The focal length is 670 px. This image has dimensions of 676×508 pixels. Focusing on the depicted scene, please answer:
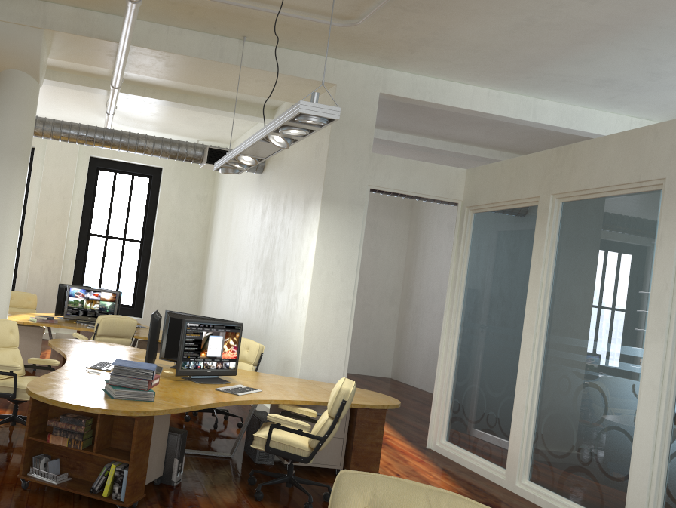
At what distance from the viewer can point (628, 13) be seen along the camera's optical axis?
6530mm

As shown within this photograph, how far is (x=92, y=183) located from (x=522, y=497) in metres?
10.4

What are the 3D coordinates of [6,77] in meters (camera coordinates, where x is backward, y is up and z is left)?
(-6.93, 1.99, 3.66)

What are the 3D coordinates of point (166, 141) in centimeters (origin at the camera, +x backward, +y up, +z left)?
(-1007, 175, 261)

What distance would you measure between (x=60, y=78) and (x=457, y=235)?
6.00 m

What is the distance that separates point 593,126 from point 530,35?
2625 mm

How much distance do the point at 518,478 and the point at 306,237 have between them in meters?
3.42

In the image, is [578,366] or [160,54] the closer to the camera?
[578,366]

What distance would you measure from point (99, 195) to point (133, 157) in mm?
7635

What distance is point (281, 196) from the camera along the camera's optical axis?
9.53 m

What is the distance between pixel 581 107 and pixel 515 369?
374 centimetres

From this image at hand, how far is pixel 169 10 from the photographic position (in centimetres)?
693

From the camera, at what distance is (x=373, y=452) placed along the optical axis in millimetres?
6398

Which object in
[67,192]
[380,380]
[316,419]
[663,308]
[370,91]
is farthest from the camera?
[380,380]

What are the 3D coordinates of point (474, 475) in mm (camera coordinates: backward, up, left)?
(-7502, -2327, -1392)

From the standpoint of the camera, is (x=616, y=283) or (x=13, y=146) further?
(x=13, y=146)

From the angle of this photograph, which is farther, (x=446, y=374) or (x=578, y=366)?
(x=446, y=374)

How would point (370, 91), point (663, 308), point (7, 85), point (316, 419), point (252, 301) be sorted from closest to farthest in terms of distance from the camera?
point (663, 308)
point (316, 419)
point (7, 85)
point (370, 91)
point (252, 301)

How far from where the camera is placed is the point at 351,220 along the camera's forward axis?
812 centimetres

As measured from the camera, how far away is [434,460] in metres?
7.85

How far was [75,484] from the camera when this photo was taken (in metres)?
4.41

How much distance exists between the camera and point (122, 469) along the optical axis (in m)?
4.31

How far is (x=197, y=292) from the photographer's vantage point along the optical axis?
1429 centimetres
